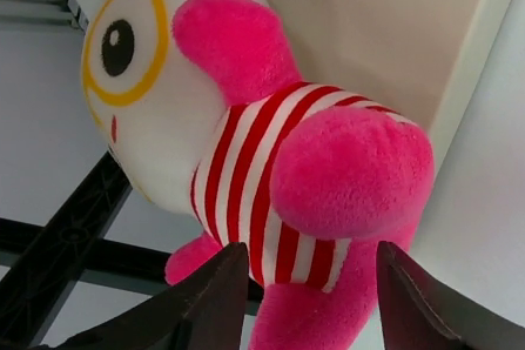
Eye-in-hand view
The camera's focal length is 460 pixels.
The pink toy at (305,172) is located 3.1cm from the end effector's fingertips.
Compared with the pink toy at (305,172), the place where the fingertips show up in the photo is lower.
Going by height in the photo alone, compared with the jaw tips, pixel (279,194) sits higher.
